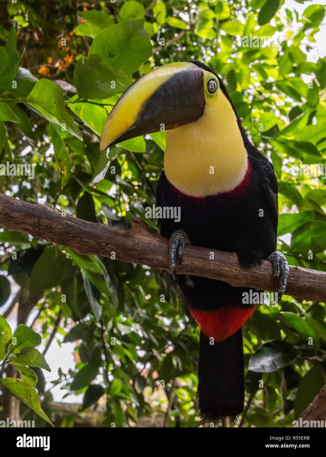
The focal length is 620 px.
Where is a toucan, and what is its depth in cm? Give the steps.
Location: (207, 211)
Endpoints: (179, 63), (240, 414)
Size in pixels = √((240 − 179)² + (414 − 63)²) = 356 px
True size ≈ 47.0 cm
Distance = focal length × true size ÷ size in pixels = 620 × 47.0 ÷ 356 = 81.9 cm
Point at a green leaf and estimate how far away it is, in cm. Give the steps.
Location: (123, 45)
Endpoints: (89, 50), (150, 42)
Size in pixels = √((150 − 89)² + (50 − 42)²) = 62 px
True size ≈ 7.3 cm
Distance = focal length × true size ÷ size in pixels = 620 × 7.3 ÷ 62 = 73.0 cm
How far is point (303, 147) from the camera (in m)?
0.954
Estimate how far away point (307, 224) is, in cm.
91.8
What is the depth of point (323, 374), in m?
0.892
